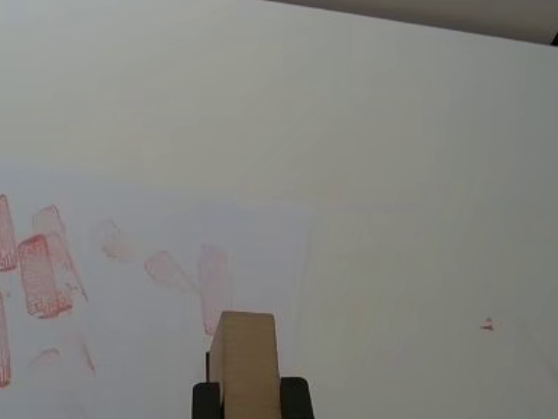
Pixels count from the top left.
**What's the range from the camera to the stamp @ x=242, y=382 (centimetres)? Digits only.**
16.5

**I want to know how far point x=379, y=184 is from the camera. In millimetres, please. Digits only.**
279

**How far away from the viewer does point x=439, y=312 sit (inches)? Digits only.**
9.5

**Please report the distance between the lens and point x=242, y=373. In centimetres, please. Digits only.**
16.7

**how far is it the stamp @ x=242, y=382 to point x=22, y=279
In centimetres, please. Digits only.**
11.4

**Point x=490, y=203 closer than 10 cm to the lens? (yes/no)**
no

